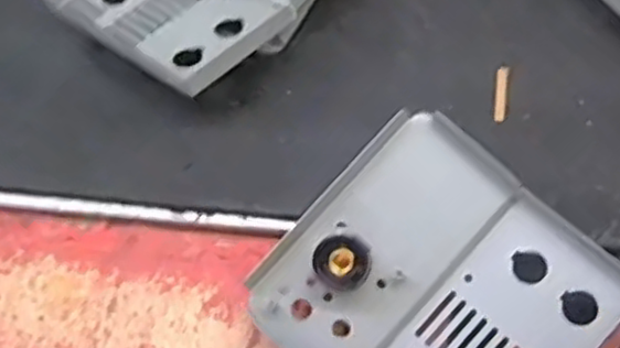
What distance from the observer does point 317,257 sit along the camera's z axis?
0.418 meters

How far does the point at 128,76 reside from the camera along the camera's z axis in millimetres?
539

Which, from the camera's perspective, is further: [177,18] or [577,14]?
[177,18]

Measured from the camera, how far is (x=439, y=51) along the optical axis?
19.48 inches

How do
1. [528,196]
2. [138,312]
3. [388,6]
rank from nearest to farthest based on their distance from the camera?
[528,196] → [138,312] → [388,6]

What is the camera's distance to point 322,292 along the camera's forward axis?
43.2 centimetres

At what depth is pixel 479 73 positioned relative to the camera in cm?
48.1

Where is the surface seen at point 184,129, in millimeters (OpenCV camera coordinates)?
(-80, -29, 516)

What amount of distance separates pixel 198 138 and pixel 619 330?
290 mm

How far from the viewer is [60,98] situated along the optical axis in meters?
0.547

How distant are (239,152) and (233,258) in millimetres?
70

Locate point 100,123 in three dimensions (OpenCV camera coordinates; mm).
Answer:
(-135, -32, 529)

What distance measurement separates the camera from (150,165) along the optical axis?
507 millimetres

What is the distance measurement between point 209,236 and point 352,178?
10.3 cm

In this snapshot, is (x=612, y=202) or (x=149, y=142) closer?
(x=612, y=202)

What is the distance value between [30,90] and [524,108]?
13.25 inches

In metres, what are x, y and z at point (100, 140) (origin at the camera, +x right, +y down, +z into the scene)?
(-0.134, -0.021, 0.523)

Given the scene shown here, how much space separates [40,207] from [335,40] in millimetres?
219

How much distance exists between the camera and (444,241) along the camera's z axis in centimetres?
42.9

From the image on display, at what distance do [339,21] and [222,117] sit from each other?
10.3 centimetres

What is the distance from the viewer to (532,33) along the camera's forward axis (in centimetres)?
48.8

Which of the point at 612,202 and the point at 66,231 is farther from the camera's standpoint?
the point at 66,231

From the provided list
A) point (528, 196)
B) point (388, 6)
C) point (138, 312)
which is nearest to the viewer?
point (528, 196)
